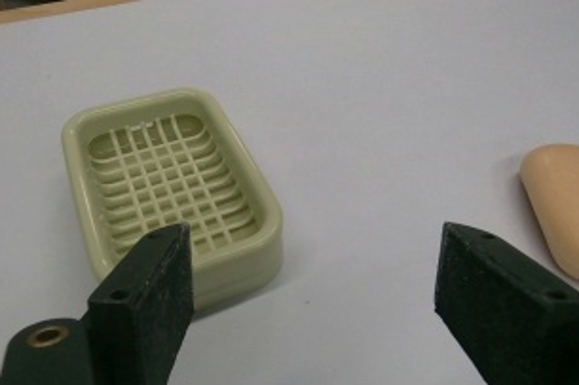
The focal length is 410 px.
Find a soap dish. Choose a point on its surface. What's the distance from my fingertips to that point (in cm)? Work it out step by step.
Where the fingertips would meet: pixel (306, 255), depth: about 11.4 cm
Soap dish: pixel (171, 196), depth: about 20.8 cm
Ahead = object depth - fingertip depth = 20.8 - 11.4 = 9.4 cm
Right of the fingertips: about -6.0 cm
Down from the fingertips: about -2.3 cm
Straight-line distance = sqrt(ahead^2 + right^2 + down^2) = sqrt(9.4^2 + (-6.0)^2 + (-2.3)^2) = 11.4 cm
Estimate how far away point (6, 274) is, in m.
0.198
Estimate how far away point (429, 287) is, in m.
0.201
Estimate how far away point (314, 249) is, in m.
0.213
